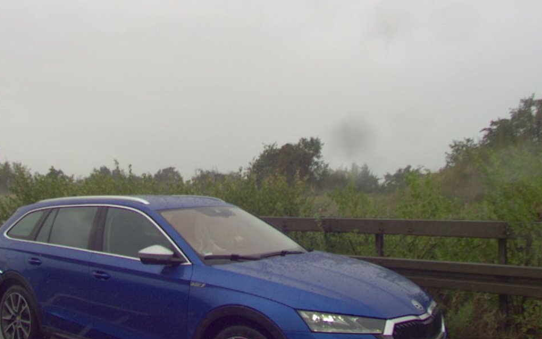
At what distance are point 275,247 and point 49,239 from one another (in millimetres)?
2381

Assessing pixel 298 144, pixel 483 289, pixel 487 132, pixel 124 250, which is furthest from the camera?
pixel 298 144

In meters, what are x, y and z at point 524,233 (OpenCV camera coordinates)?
(2.55, 0.65, 6.30)

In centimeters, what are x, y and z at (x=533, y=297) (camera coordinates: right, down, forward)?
(259, 126, 617)

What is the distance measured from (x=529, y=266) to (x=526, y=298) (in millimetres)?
705

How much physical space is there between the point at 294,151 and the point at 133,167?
69.6 m

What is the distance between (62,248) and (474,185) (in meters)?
30.9

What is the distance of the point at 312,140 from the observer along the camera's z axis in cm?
8120

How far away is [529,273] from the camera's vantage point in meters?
6.07

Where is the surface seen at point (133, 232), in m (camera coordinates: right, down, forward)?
(-1.09, 0.48, 4.38)

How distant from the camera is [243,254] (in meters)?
4.34

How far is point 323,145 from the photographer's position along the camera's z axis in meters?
80.2

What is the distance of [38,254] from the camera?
16.0 ft

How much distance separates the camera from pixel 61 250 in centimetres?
471

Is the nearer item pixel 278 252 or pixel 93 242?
pixel 278 252

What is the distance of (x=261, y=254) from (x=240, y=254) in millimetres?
347

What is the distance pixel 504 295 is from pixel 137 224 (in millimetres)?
4175

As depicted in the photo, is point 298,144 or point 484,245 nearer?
point 484,245

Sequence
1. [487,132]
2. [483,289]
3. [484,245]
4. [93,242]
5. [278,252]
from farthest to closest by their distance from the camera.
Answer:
[487,132]
[484,245]
[483,289]
[93,242]
[278,252]

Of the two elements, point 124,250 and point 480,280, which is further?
point 480,280

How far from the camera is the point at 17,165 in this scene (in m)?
11.2

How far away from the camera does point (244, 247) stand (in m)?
4.65

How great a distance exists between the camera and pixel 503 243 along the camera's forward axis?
21.4 feet
